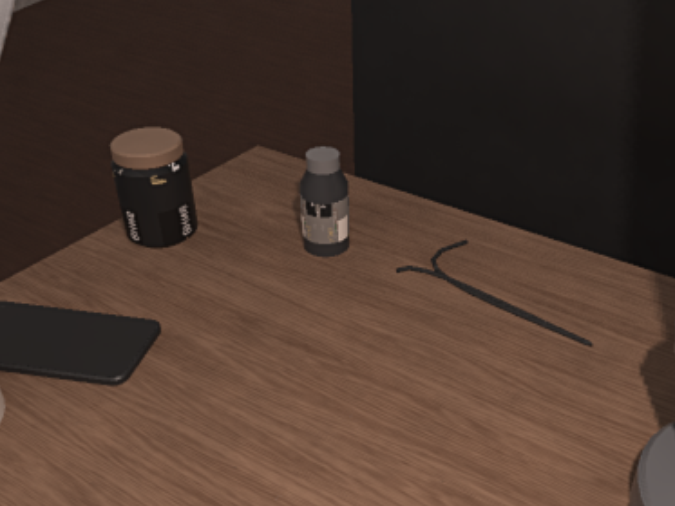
3D distance between the point at (440, 376) and the phone located at (64, 342): 292 millimetres.
estimated depth of the jar located at (154, 187): 677 millimetres.
the phone located at (64, 342) vs the point at (171, 223) nearer: The phone located at (64, 342).
the point at (47, 270) depth value: 694 millimetres.
the bottle located at (324, 203) z-depth: 665 millimetres.
viewer distance to the point at (364, 105): 1055 millimetres.
farthest of the point at (409, 107) and the point at (321, 463): The point at (409, 107).
